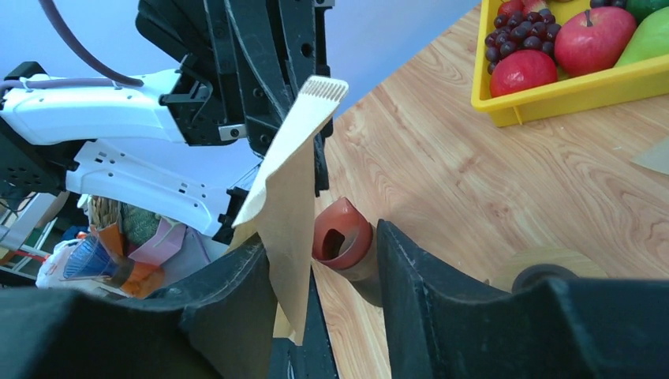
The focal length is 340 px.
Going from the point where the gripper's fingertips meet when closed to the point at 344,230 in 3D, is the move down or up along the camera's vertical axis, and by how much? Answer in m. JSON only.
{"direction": "down", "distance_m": 0.034}

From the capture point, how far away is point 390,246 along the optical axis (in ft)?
0.367

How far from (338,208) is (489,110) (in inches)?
9.13

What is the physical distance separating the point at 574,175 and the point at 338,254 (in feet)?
0.927

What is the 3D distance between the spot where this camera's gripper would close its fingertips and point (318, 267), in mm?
403

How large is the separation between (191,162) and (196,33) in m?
0.585

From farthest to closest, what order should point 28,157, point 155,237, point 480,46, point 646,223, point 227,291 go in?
1. point 155,237
2. point 480,46
3. point 28,157
4. point 646,223
5. point 227,291

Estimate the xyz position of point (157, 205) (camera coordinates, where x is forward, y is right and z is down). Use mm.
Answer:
(450, -232, 24)

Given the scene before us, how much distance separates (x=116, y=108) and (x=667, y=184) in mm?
535

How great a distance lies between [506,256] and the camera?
1.230 ft

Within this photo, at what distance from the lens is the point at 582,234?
1.121ft

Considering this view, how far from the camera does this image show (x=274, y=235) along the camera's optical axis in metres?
0.122

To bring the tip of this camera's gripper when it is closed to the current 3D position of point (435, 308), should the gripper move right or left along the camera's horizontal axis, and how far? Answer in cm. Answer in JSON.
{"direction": "right", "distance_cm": 2.6}

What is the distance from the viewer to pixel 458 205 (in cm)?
44.6

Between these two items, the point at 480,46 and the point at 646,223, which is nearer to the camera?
the point at 646,223

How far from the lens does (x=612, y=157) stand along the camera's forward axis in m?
0.363

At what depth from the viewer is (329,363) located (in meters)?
0.433

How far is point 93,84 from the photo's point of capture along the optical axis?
340 millimetres

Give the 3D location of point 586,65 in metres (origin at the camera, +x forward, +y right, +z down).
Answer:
(0.393, 0.300, -0.144)

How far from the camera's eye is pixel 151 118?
1.072ft

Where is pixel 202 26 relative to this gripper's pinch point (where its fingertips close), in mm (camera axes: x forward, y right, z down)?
(103, -91, -139)

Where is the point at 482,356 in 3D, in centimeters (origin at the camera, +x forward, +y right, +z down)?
(5.1, 2.3, 2.6)

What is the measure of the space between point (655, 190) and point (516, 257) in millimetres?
143

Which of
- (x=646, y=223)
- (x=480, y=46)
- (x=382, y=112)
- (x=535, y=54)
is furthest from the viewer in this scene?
(x=382, y=112)

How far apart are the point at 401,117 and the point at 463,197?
224mm

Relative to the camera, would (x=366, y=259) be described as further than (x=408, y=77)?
No

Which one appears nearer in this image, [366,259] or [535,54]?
[366,259]
